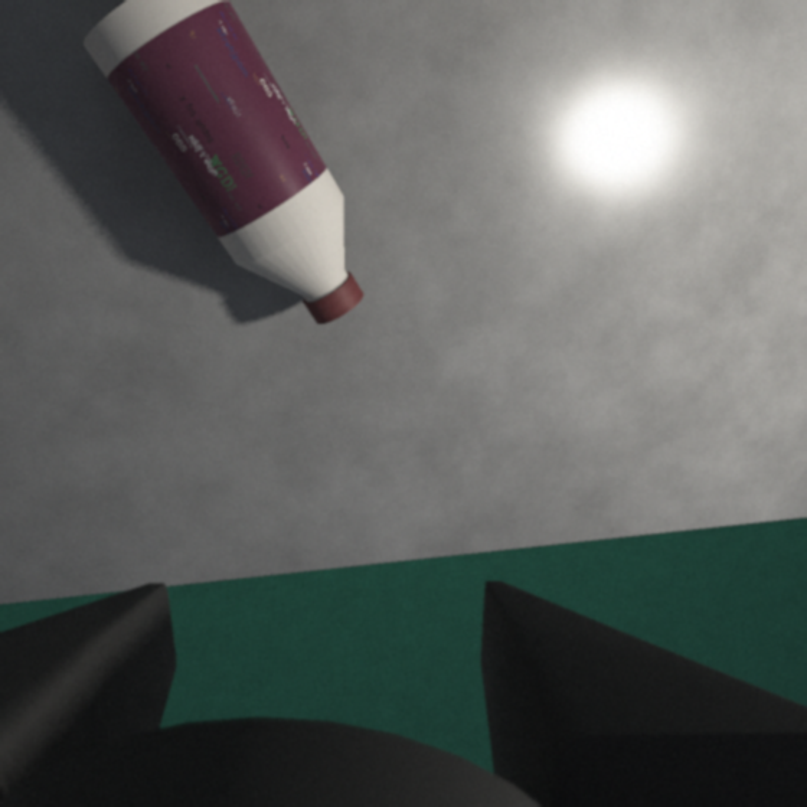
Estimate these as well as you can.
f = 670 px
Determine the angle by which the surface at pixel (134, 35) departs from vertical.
72°.
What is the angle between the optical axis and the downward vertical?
26°.
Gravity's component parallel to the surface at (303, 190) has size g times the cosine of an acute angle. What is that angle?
60°.
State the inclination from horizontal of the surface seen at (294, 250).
31°.
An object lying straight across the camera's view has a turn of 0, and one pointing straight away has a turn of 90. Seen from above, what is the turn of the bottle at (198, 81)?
60°.
